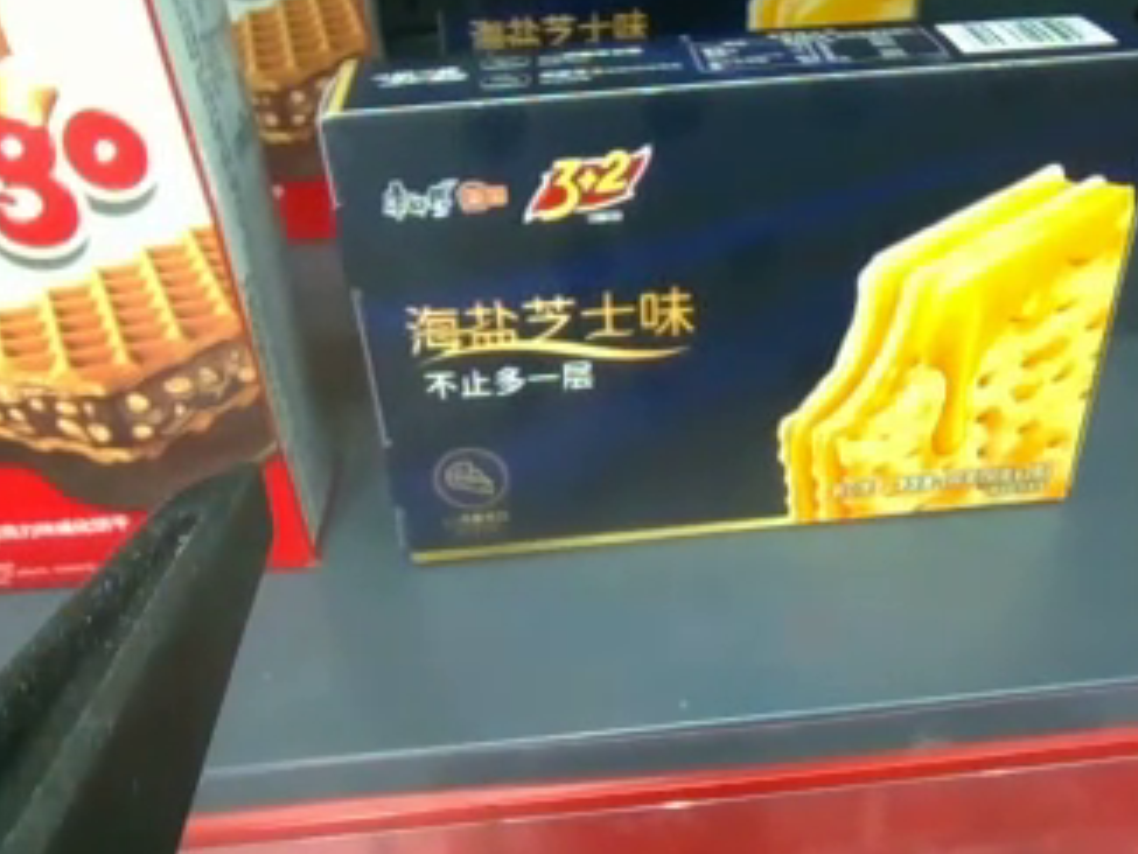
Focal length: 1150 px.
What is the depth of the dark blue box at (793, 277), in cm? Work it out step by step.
True span ≈ 14.9 cm
Endpoints: (358, 319), (1132, 245)
Apparent span = √((1132 - 358)² + (319 - 245)²) = 778 px
Depth = focal length × true span / apparent span = 1150 × 14.9 / 778 = 22.0 cm
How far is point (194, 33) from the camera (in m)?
0.189
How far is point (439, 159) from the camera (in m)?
0.202
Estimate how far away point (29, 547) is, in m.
0.232
